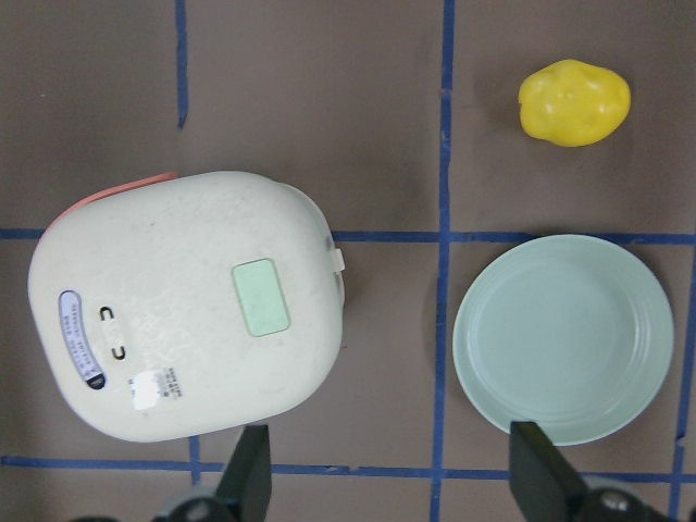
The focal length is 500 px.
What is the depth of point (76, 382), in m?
0.308
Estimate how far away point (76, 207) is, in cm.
32.0
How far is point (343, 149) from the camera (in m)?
0.470
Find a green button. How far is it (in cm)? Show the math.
Pixel: (257, 283)
Edges: (251, 263), (270, 333)
Size in the image = √((270 - 251)² + (333 - 263)²) = 73 px
Real size ≈ 4.4 cm
Depth = focal length × real size / size in the image = 500 × 4.4 / 73 = 30.1 cm
